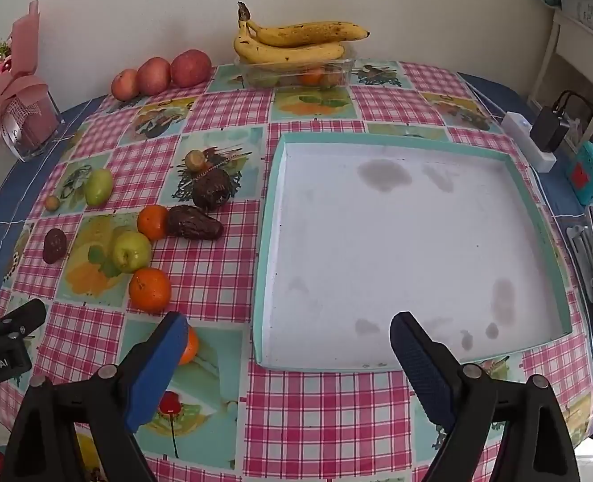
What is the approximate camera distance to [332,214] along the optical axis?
0.840 ft

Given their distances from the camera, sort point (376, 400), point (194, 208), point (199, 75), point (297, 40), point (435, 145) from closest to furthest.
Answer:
point (376, 400), point (194, 208), point (435, 145), point (297, 40), point (199, 75)

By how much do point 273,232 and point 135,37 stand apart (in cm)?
55.1

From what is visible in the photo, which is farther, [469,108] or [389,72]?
[389,72]

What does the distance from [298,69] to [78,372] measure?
467mm

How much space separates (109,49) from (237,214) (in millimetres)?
556

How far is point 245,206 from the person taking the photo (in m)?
0.270

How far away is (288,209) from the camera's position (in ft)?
0.858

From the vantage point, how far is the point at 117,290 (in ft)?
0.741

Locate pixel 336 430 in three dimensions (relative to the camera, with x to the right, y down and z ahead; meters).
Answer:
(0.030, 0.136, 0.161)

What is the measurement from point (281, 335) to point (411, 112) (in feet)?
1.107

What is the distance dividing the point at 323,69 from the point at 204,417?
434 millimetres

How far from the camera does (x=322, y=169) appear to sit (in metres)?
0.287

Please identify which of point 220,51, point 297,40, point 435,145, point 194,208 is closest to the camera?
point 194,208

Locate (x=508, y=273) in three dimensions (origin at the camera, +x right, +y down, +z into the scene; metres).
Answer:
(0.213, 0.033, 0.212)

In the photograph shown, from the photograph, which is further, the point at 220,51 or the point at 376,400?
the point at 220,51

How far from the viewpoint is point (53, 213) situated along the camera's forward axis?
0.944 feet

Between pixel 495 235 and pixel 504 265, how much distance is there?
3.6cm

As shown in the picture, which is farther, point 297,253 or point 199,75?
point 199,75

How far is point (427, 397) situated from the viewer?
6.9 centimetres

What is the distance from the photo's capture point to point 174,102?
0.391m

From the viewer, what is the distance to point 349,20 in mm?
389

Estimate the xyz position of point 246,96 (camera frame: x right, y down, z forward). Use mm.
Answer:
(-76, -227, 381)
